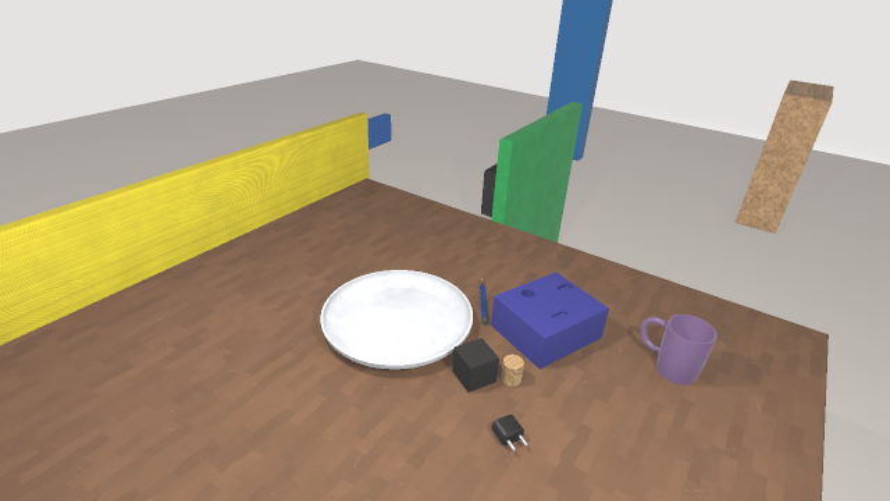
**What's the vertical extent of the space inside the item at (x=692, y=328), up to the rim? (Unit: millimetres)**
about 81 millimetres

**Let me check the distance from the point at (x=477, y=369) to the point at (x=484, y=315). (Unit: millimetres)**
about 175 millimetres

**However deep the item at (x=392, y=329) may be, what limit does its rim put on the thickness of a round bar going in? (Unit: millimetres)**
about 253 millimetres

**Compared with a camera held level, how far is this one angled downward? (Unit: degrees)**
about 31 deg

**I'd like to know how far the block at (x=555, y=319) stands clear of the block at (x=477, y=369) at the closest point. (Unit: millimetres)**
about 72 millimetres

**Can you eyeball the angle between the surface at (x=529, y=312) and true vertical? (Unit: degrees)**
about 89 deg

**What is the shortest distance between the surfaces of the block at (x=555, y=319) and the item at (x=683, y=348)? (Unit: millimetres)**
about 56 millimetres

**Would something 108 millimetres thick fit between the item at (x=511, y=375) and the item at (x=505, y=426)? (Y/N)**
N

